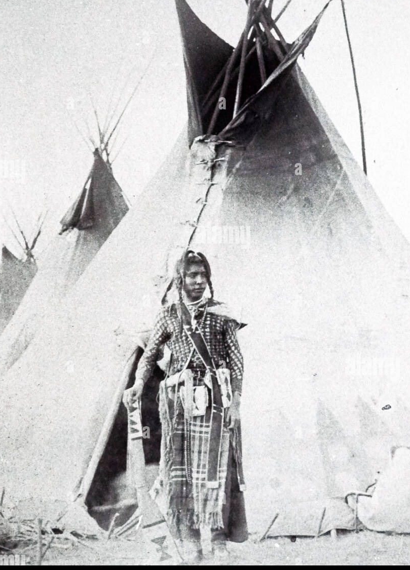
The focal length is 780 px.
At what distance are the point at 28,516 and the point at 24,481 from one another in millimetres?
187

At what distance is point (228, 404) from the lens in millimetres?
4272

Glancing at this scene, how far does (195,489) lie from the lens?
13.8ft

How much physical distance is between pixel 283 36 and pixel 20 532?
3230mm

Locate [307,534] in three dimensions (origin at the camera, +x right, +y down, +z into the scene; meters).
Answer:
(0.55, 1.33, 4.22)

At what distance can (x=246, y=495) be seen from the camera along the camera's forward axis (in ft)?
14.0

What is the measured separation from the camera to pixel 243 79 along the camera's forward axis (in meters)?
4.57

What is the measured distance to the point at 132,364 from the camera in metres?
4.41

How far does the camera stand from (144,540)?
428cm

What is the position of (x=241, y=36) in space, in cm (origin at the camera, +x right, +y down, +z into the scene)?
(22, -147, 460)

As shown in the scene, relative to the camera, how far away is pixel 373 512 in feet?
13.9

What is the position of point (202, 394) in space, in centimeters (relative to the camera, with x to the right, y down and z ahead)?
(-1, 59, 425)

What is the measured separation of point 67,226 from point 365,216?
176 cm

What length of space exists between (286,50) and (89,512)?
286cm

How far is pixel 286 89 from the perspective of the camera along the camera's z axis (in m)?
4.58

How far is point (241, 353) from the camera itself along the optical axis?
4.37 metres

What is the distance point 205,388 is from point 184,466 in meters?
0.43

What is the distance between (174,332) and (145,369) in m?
0.26
